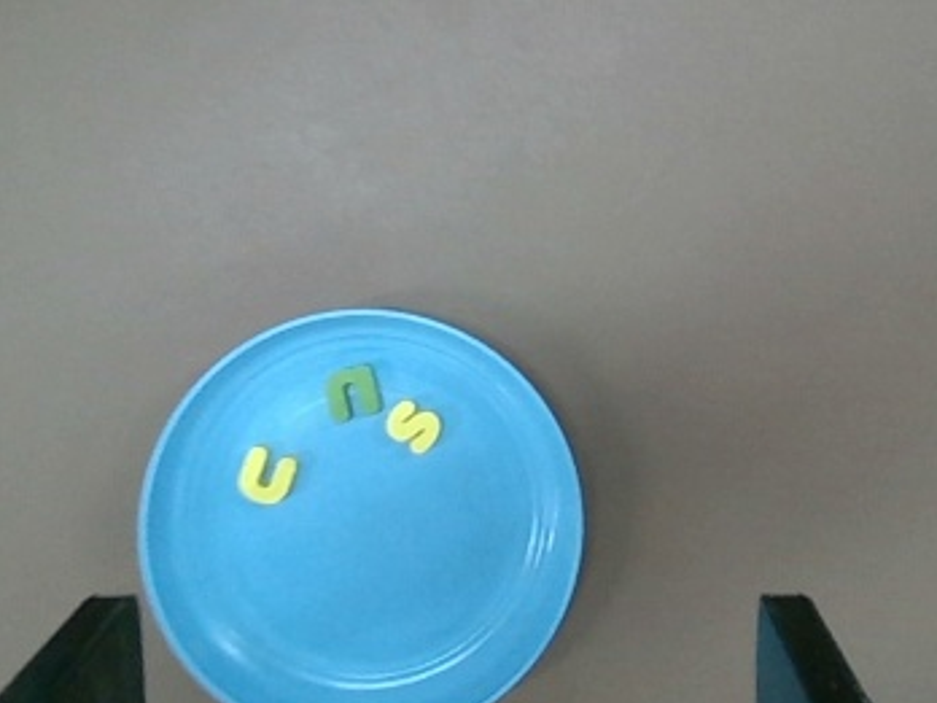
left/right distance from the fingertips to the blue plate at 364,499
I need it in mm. Laterally, the blue plate at 364,499 lies away from the gripper tips by 62 millimetres left.
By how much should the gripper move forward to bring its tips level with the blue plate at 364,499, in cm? The blue plate at 364,499 lies ahead of the gripper tips, along the gripper axis, by 31.3 centimetres.
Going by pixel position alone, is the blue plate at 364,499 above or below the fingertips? The blue plate at 364,499 appears above the fingertips in the camera image.
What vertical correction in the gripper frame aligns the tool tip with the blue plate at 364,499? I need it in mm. The gripper's vertical error to the blue plate at 364,499, expressed in its own frame, is 95 millimetres down.
